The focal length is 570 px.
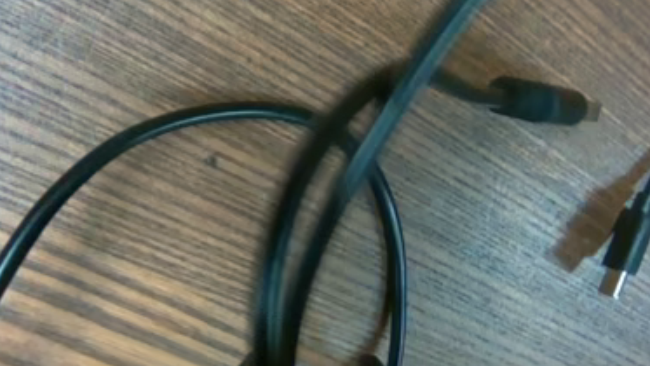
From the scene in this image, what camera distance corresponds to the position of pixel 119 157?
0.11 m

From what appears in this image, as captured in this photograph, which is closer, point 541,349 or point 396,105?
point 396,105

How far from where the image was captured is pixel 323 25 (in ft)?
0.37

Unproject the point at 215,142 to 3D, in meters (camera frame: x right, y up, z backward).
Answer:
(-0.022, 0.008, -0.115)

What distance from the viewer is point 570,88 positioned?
0.13 meters

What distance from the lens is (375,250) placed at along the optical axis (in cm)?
13.2

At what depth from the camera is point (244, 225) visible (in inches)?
4.80

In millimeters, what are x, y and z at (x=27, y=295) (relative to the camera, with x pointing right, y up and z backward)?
(-61, -23, -115)

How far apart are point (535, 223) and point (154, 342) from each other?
0.10m

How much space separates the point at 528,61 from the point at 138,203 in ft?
0.30

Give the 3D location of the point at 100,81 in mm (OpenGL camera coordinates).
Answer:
(-42, 19, -106)

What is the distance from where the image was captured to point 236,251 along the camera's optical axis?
0.12m

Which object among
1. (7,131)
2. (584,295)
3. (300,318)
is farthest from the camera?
(584,295)

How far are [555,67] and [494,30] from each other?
1.8cm

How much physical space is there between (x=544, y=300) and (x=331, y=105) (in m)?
0.08

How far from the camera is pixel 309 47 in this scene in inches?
4.49

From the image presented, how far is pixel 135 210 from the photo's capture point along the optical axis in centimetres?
11.5

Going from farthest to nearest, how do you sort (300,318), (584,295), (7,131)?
(584,295), (300,318), (7,131)

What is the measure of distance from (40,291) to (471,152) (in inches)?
3.85

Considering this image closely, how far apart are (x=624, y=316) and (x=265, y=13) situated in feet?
0.42

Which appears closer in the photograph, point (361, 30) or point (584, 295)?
point (361, 30)

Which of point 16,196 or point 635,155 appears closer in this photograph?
point 16,196

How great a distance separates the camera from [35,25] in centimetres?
10.0
